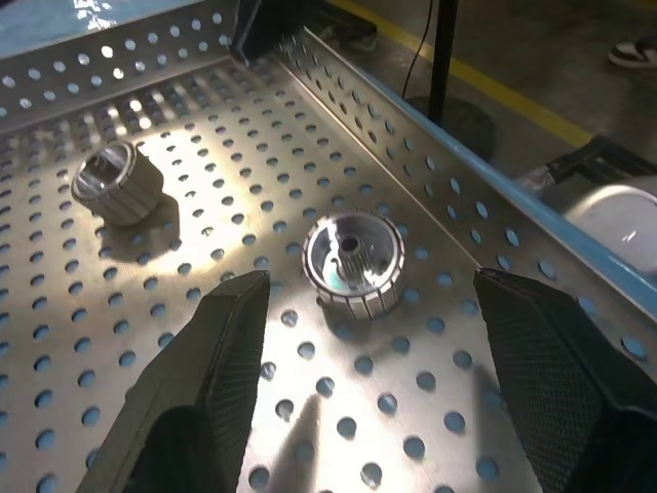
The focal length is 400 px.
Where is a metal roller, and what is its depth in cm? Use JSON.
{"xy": [117, 184], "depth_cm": 17.0}
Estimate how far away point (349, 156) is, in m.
0.198
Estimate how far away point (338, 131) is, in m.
0.211
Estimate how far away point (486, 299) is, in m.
0.109
